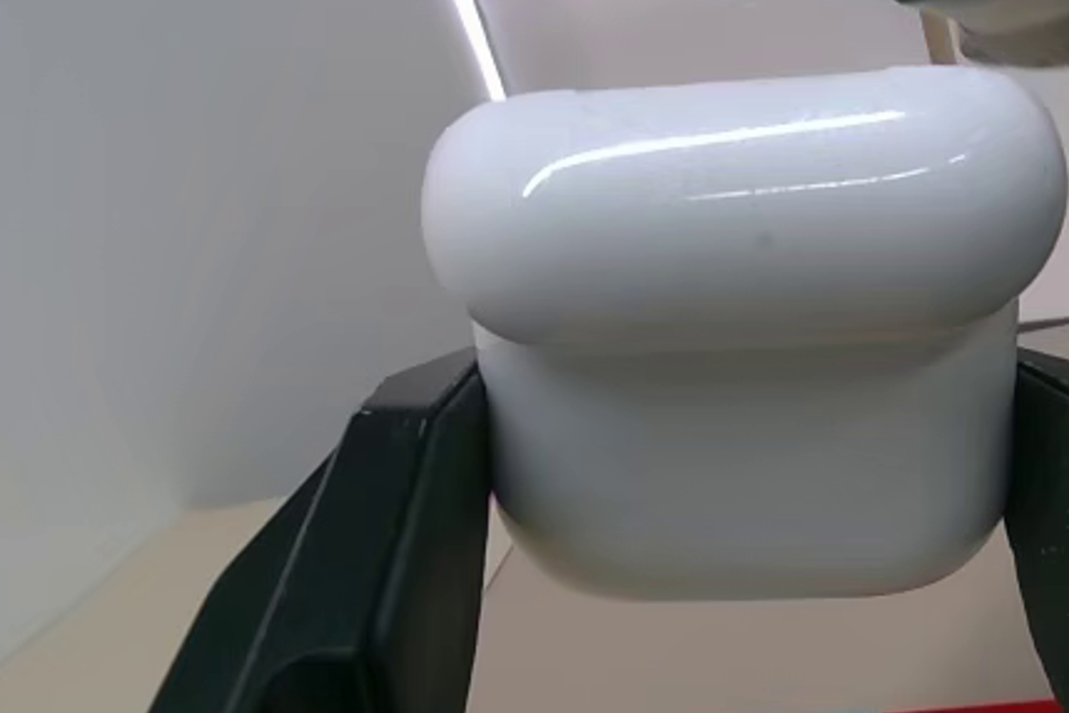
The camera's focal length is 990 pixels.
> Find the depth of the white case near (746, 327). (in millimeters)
About 78 mm.
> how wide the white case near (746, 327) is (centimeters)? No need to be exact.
About 5 cm.
